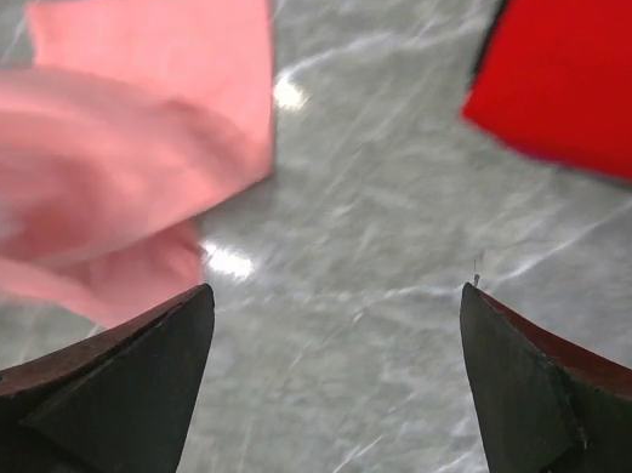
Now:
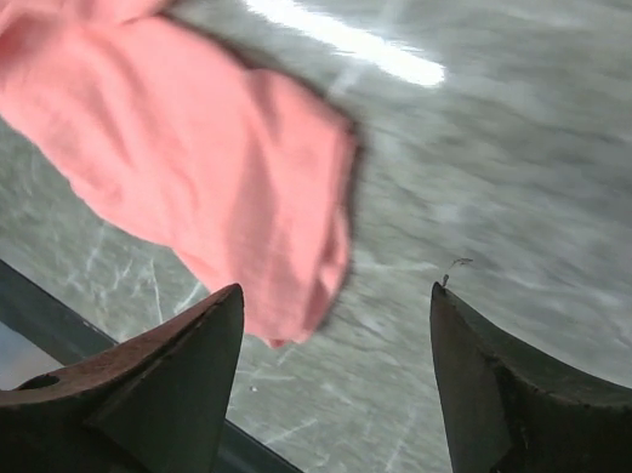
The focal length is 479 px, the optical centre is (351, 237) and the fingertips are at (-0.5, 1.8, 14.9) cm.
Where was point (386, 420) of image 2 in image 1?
[229, 444]
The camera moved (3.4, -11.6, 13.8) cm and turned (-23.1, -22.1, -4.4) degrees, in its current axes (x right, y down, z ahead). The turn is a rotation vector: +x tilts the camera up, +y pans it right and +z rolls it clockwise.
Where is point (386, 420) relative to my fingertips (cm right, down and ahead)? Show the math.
Match in image 1: (229, 444)
Lens distortion: small
With the camera's turn undone = (229, 444) rotated by (23.1, 22.1, 4.4) degrees = (414, 233)
Disparity in y = 233 - 420 = -187 px
Pixels from centre = 233 - 237 = -4 px
Depth = (focal length * move down - pixels from centre * move ahead) / disparity = (479 * (-11.6) - (-4) * 13.8) / (-187) = (-5556.4 - (-55.2)) / (-187) = -5501.2 / (-187) = 29.4 cm
Right of the camera = (x - centre x) * depth / focal length = (386 - 351) * 29.4 / 479 = 2.1 cm
Down from the camera = (y - centre y) * depth / focal length = (420 - 237) * 29.4 / 479 = 11.2 cm
Offset = (right, down, depth) - fingertips = (2.1, 11.2, 29.4) - (-0.5, 1.8, 14.9) = (2.6, 9.4, 14.5) cm
Between the fingers? no
